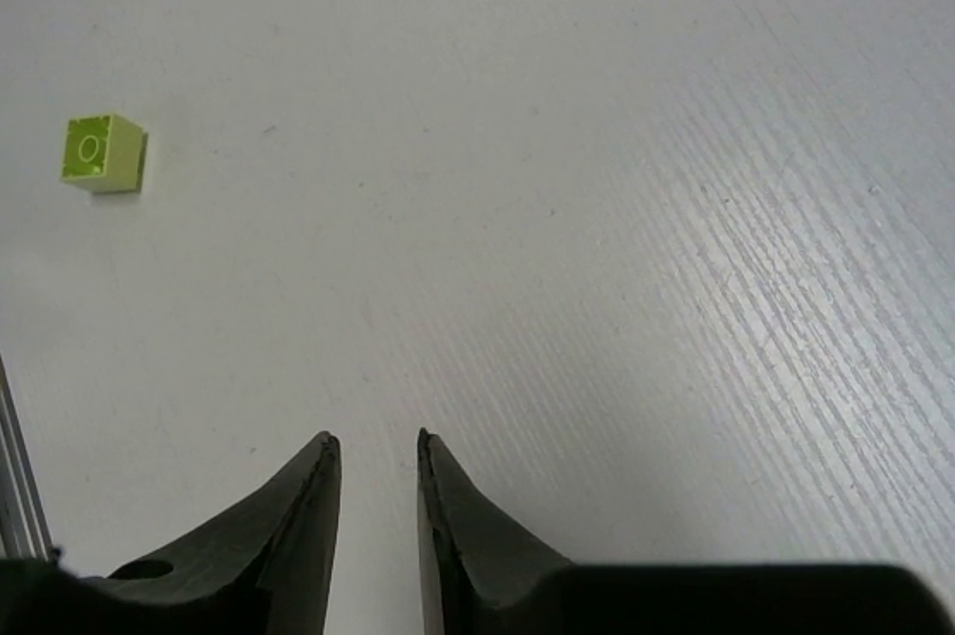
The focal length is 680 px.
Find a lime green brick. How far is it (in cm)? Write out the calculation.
Location: (105, 143)
Endpoints: (100, 192), (107, 113)
Apparent span = √((107 - 100)² + (192 - 113)²) = 79 px
Physical span ≈ 3.7 cm
Distance = focal length · physical span / apparent span = 680 · 3.7 / 79 = 31.8 cm
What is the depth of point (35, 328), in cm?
36.2
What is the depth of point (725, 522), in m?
0.215
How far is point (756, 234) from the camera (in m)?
0.218
